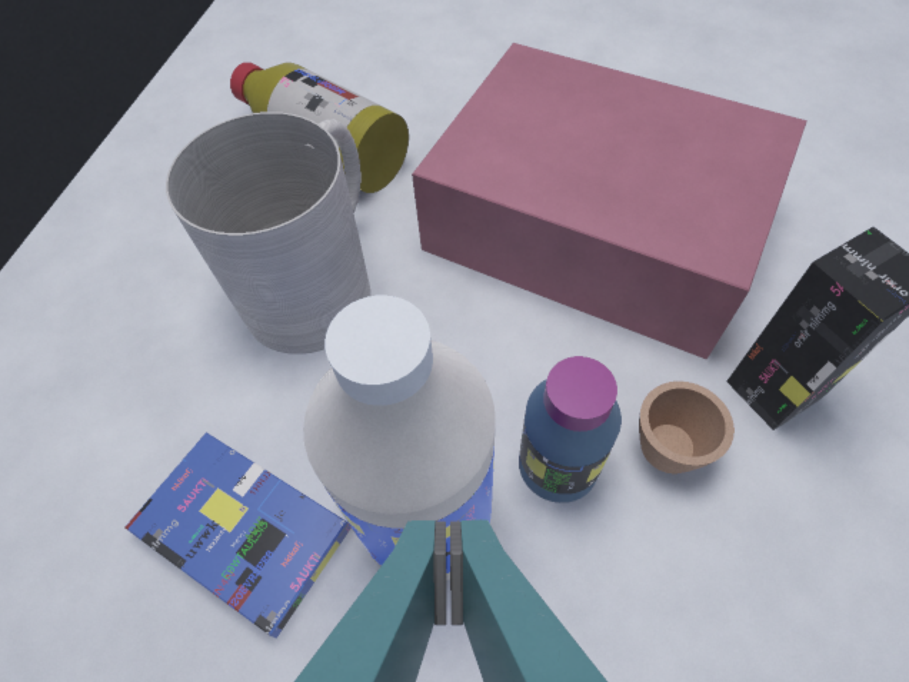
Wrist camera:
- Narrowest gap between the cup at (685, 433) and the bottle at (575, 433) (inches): 0.7 inches
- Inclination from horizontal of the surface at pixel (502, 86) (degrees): 0 deg
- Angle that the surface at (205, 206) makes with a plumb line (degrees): 1 deg
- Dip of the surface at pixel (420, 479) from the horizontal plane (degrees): 59 deg
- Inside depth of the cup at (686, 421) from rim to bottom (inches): 1.2 inches
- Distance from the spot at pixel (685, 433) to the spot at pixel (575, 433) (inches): 4.3 inches
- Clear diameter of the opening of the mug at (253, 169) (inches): 3.4 inches
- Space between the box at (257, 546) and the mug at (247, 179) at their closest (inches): 2.6 inches
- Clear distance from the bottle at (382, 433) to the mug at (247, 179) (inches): 3.4 inches
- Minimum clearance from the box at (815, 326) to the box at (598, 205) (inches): 0.7 inches
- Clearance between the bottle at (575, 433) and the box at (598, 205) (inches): 3.1 inches
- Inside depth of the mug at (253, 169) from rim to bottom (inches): 4.3 inches
